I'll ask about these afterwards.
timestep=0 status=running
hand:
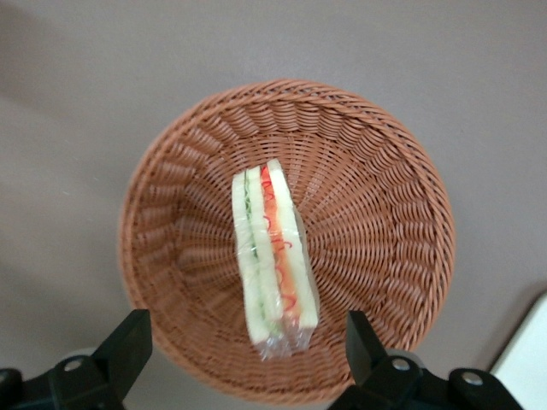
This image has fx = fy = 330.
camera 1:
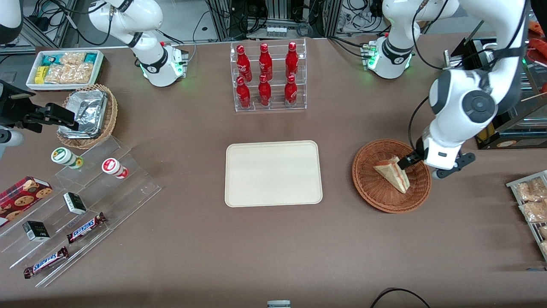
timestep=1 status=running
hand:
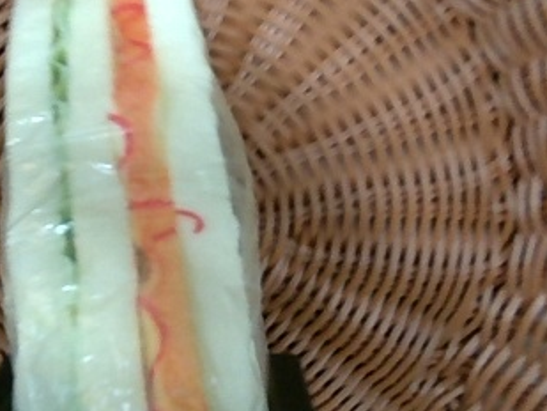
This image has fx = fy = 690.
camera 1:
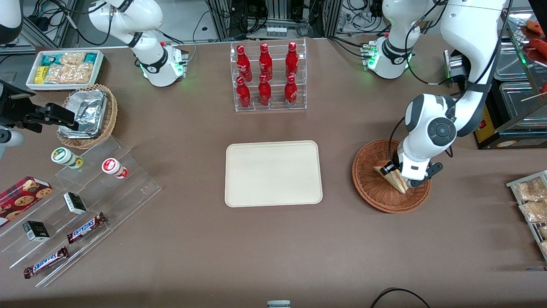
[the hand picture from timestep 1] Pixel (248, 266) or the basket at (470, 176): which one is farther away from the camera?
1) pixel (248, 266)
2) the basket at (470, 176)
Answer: 2)
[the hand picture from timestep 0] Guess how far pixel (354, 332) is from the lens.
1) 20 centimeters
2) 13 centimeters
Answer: 2)
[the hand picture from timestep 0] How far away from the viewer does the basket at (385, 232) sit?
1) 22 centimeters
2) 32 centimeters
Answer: 2)
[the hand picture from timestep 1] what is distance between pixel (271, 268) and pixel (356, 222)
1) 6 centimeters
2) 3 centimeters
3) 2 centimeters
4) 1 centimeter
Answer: 2)
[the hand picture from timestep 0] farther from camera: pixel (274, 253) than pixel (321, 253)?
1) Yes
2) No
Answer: 2)
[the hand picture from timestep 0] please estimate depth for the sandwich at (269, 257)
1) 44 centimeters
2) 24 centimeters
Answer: 2)
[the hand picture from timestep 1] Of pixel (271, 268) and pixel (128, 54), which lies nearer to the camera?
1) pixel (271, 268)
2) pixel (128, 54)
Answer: 2)
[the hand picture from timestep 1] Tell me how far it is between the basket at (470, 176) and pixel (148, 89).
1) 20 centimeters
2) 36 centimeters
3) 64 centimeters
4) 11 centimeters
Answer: 4)
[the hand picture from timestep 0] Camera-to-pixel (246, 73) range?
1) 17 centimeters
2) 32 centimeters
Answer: 2)
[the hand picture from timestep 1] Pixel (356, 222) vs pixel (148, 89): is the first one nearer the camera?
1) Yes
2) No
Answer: 2)
